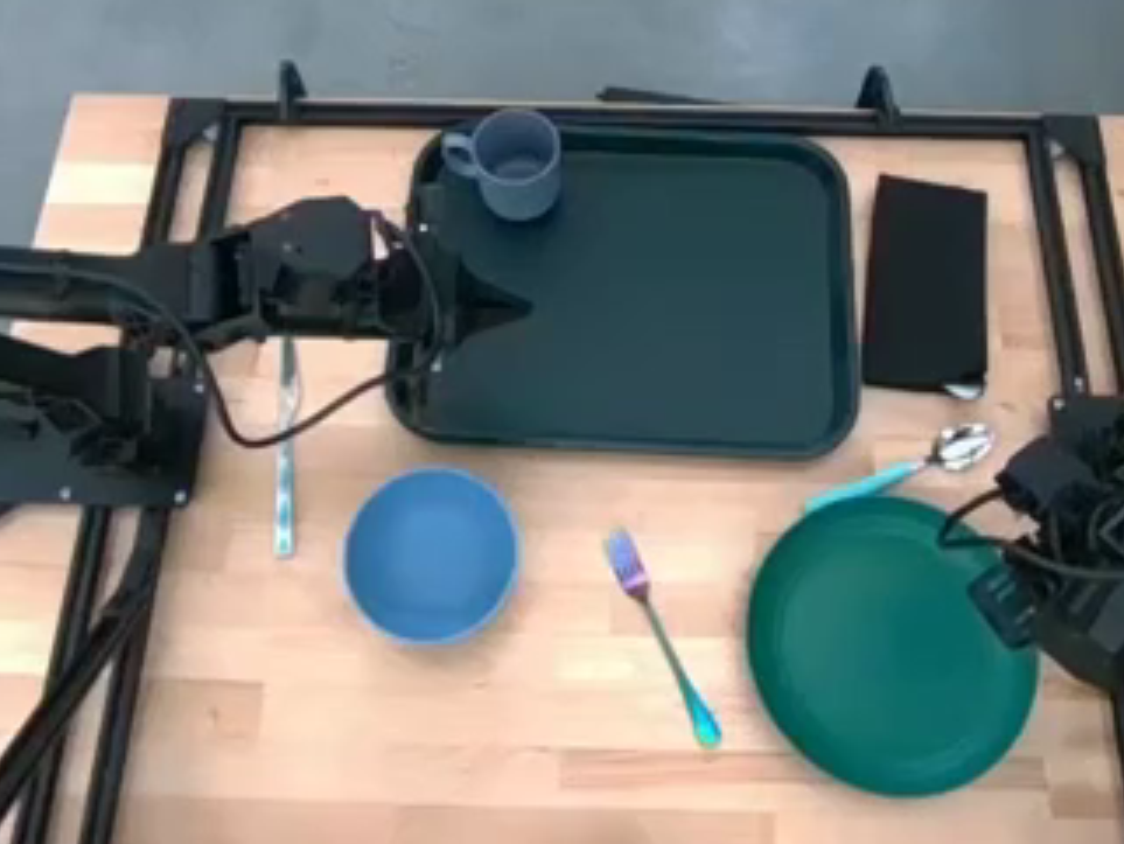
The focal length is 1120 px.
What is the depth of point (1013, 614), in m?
0.789
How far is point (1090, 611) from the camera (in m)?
0.687
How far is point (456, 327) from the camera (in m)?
0.850
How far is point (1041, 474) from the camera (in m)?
0.804
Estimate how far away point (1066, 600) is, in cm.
70.2
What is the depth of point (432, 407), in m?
0.820
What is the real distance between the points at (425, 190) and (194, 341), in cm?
20.3
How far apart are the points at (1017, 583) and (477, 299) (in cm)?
45.3
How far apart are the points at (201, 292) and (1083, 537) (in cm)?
63.4
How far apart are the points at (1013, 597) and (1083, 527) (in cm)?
7.2
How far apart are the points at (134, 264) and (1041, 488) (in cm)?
65.6
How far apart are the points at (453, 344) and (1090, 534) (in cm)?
47.4
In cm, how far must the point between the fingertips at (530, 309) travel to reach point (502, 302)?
2.7
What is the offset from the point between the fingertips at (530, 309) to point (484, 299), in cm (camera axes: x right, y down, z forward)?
-3.5, -0.8, -2.0
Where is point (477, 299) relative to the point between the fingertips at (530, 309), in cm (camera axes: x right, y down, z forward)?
-4.0, -0.8, -1.9
